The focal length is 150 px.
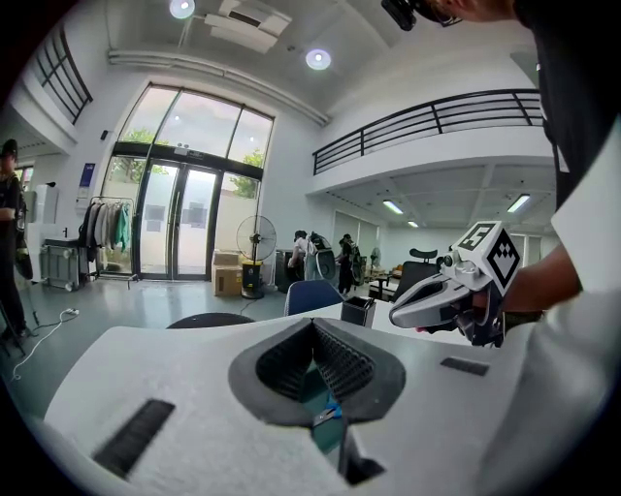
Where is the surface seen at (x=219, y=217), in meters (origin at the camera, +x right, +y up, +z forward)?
(-2.051, 0.652, 2.967)

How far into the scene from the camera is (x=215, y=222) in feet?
9.52

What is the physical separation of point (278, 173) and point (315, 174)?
3.664 ft

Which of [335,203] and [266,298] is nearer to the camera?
[266,298]

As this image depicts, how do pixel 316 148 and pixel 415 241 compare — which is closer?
pixel 316 148

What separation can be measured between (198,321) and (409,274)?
2.03m

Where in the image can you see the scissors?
[332, 412]

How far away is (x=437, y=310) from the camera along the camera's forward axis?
129 millimetres

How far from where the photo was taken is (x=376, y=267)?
19.511 feet

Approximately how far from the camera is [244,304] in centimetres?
217.5

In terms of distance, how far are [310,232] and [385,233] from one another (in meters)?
3.98

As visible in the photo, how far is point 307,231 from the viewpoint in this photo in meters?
4.21

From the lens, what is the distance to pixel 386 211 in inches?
208.53

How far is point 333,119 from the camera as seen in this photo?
366.4 centimetres

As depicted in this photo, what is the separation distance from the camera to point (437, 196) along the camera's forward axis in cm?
301.2

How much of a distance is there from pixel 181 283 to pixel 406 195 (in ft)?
19.07

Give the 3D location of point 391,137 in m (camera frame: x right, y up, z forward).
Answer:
(1.641, 2.226, 2.338)

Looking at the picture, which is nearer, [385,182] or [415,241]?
[385,182]
